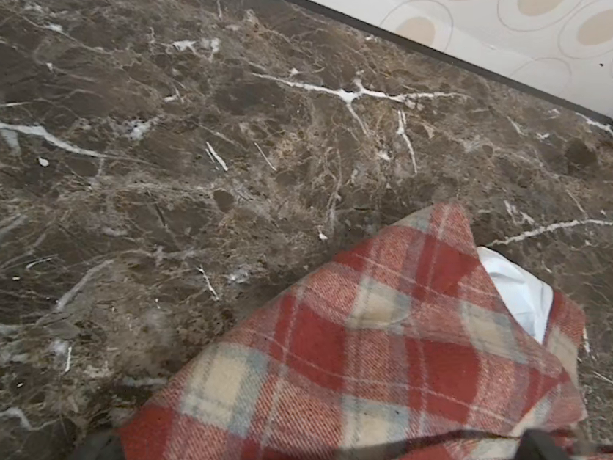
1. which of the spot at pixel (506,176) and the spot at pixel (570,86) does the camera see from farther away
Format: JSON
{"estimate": "spot at pixel (570,86)"}
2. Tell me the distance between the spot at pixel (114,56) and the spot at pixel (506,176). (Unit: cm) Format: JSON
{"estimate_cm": 42.1}
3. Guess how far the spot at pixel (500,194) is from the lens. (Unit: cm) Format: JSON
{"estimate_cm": 53.4}
